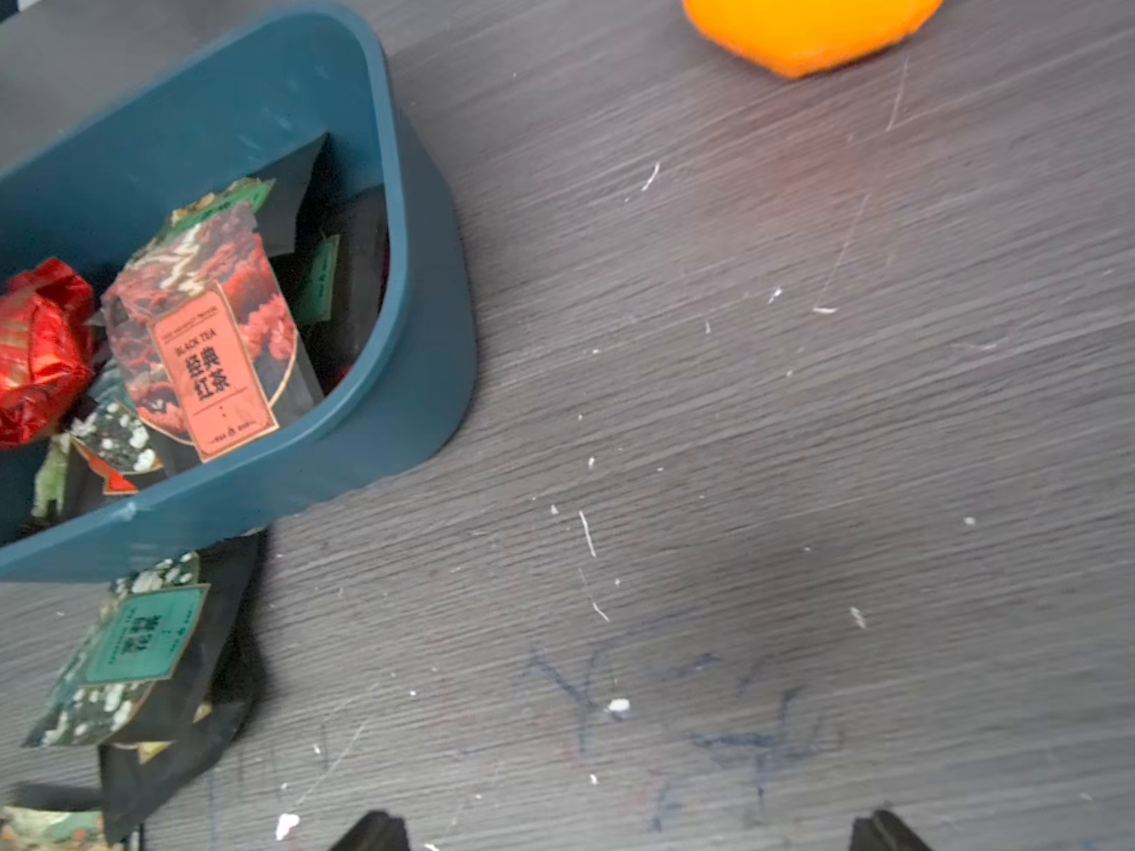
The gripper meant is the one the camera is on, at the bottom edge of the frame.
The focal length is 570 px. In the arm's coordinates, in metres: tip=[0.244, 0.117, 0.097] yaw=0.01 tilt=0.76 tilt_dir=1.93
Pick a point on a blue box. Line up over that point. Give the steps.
Blue box: at (291, 81)
Spot straight below the gripper: (732, 757)
Error right in the image: about -0.155 m
Error up in the image: about 0.227 m
Image right, in the arm's axes = (cos(yaw), sin(yaw)) = (cos(0.01), sin(0.01)) = (1.000, 0.010)
Image up, in the arm's axes = (-sin(yaw), cos(yaw)) = (-0.010, 1.000)
Move = error right * image right + error up * image up = -0.155 * (1.000, 0.010) + 0.227 * (-0.010, 1.000) = (-0.157, 0.225) m
Target = tip + move = (0.244, 0.117) + (-0.157, 0.225) = (0.087, 0.342) m
Distance to move = sqrt((-0.157)^2 + 0.225^2) = 0.274 m
Lined up before moving (within 0.02 m)? 0.274 >= 0.02, so no
